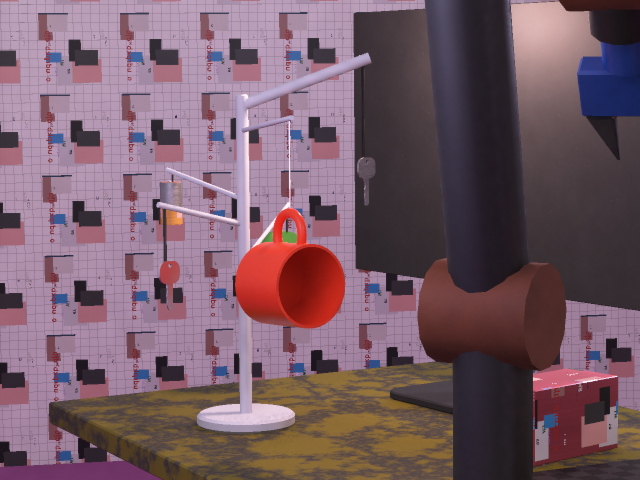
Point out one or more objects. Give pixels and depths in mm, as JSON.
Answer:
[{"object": "key", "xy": [366, 173], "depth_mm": 1944}, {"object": "mug", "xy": [298, 280], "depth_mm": 1840}]

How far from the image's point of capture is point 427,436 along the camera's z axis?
189.6 cm

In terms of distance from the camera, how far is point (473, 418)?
143.7 centimetres

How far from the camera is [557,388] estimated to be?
1760mm

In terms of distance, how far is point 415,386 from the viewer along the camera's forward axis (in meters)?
2.15

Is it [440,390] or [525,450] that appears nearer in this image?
[525,450]

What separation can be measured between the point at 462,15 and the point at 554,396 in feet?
1.77

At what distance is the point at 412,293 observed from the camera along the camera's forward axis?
5239 mm

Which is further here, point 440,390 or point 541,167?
point 440,390

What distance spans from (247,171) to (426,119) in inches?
12.25

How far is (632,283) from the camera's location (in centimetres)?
187.1

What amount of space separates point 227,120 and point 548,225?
10.406ft

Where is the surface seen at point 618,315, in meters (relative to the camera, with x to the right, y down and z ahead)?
(0.938, 0.237, 5.369)

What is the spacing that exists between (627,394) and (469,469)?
4.06m

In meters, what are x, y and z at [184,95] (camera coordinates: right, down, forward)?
(-0.401, -0.428, 5.053)

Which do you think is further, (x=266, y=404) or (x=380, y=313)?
(x=380, y=313)

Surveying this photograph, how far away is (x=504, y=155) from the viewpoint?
139.3 centimetres

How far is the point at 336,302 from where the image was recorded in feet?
5.86
